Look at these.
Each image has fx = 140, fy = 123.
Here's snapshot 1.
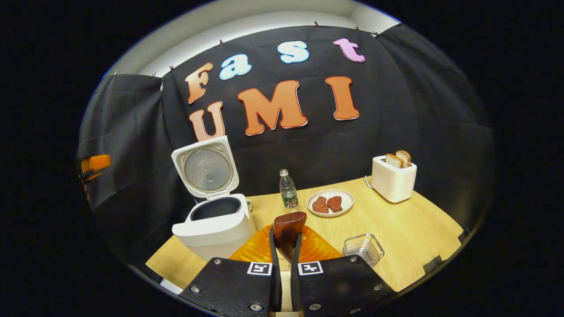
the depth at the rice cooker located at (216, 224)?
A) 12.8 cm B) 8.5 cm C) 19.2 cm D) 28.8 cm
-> D)
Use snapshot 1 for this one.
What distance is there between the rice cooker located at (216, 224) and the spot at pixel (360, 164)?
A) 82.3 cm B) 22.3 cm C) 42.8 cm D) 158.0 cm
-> A)
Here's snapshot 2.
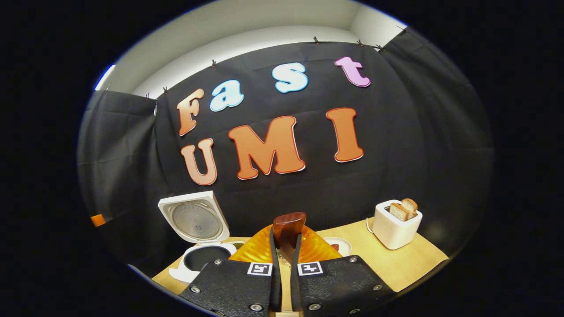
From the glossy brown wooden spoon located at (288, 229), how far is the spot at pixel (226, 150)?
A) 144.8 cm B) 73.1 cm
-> B)
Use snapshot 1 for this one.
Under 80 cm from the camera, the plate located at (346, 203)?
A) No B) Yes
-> B)
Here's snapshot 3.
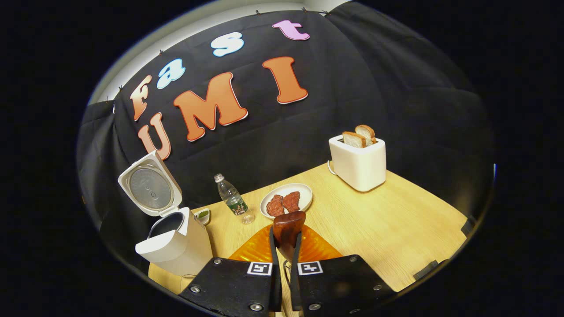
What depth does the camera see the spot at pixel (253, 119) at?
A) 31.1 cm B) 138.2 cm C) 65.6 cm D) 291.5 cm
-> C)
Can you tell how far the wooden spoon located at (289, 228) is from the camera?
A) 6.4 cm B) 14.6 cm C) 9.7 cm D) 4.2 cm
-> C)
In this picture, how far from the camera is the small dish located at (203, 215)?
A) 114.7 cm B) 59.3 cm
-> B)
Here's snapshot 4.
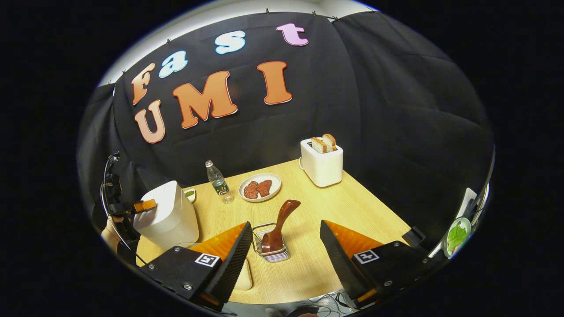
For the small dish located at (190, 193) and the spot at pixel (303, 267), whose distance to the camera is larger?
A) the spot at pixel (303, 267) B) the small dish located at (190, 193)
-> B)
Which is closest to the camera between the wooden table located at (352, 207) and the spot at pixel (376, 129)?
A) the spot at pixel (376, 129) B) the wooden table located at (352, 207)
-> B)
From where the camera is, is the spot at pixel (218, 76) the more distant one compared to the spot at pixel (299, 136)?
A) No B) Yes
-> A)
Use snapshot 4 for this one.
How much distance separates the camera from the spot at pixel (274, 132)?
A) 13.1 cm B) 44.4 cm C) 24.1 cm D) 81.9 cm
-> D)
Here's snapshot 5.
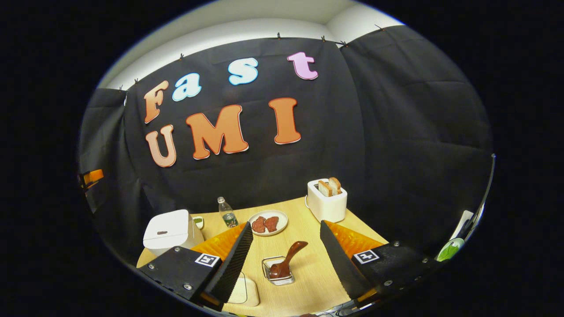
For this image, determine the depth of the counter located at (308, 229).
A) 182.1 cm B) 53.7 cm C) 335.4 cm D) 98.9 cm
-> B)
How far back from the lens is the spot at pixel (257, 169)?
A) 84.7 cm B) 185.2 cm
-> A)
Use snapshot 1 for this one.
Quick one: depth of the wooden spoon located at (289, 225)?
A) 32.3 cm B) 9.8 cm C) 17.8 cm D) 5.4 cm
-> B)
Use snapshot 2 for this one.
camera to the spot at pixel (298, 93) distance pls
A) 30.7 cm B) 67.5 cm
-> B)
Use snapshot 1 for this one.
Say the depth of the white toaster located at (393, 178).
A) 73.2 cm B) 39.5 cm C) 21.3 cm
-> B)
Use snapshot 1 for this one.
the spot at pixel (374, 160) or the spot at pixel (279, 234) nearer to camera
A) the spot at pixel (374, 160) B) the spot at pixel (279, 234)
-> B)
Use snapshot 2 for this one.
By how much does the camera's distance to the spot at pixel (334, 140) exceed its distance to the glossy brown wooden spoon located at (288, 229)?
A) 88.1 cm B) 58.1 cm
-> B)
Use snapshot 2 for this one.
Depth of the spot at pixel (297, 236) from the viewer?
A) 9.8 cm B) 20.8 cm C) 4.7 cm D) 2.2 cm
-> A)
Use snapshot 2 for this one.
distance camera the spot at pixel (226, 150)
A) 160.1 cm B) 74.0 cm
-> B)
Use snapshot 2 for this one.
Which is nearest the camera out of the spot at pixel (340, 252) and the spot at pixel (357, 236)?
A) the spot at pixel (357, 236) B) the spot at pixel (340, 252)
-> B)
